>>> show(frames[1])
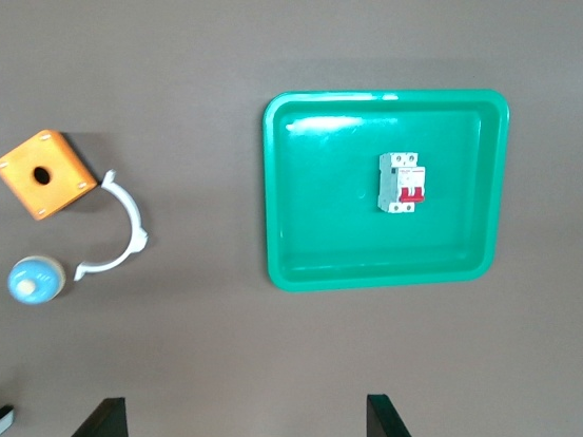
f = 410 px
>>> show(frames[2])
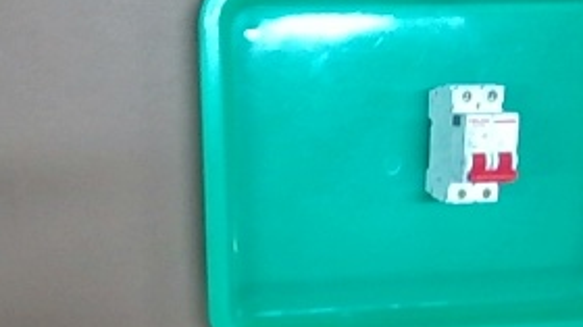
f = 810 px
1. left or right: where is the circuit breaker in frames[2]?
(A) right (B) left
A
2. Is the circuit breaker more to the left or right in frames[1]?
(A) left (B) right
B
